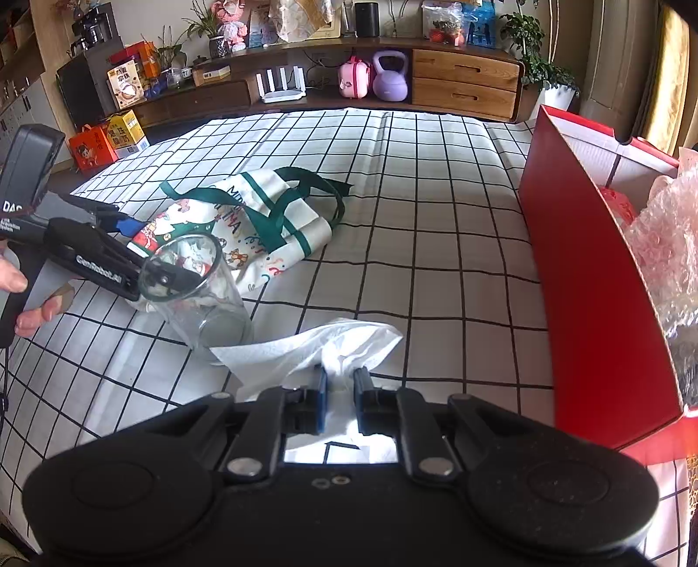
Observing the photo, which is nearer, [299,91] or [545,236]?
[545,236]

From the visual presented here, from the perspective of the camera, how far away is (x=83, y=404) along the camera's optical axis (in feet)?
0.629

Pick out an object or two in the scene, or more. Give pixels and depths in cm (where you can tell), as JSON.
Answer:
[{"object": "bag", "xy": [262, 218], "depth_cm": 25.8}, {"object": "checked cloth", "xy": [436, 196], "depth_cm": 31.5}, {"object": "wooden sideboard", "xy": [393, 83], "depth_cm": 128.5}, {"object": "clear glass", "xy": [196, 288]}, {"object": "white tissue", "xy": [314, 349], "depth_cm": 13.6}, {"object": "red box", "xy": [589, 284], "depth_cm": 14.6}]

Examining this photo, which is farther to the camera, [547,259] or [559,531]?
[547,259]

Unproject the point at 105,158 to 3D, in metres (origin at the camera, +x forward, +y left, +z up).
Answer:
(1.728, 1.714, 0.996)

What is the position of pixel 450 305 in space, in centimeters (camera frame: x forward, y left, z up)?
(22.9, -7.9, -0.7)

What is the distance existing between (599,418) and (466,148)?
0.371m

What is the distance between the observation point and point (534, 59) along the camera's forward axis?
1003mm

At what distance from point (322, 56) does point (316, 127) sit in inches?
59.97

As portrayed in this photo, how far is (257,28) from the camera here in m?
1.346

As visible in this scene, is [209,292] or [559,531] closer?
[559,531]

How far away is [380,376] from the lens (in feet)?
0.657

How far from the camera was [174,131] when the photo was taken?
172.5 centimetres

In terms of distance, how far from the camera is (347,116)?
47.2 centimetres

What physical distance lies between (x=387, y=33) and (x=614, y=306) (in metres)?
1.879

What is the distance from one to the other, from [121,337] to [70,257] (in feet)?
0.353

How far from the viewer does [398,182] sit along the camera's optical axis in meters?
0.336

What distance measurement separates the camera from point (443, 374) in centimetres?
19.7
